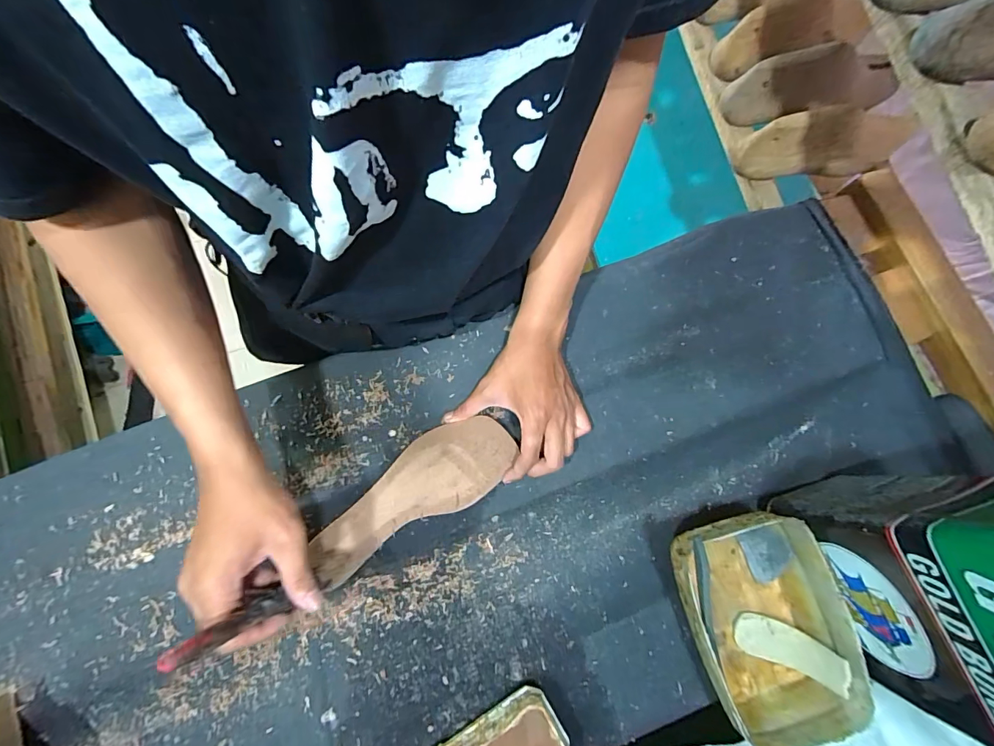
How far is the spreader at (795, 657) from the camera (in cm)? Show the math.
Opposite edges: (734, 623), (853, 677)
True span ≈ 12.2 cm
Span in pixels = sqrt((853 - 734)^2 + (677 - 623)^2) = 131 px
Focal length ≈ 430 px
Depth = focal length * true span / span in pixels = 430 * 12.2 / 131 = 40.0 cm
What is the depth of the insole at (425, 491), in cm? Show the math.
Opposite edges: (309, 560), (512, 437)
True span ≈ 24.4 cm
Span in pixels = sqrt((512 - 309)^2 + (560 - 437)^2) = 237 px
Depth = focal length * true span / span in pixels = 430 * 24.4 / 237 = 44.3 cm
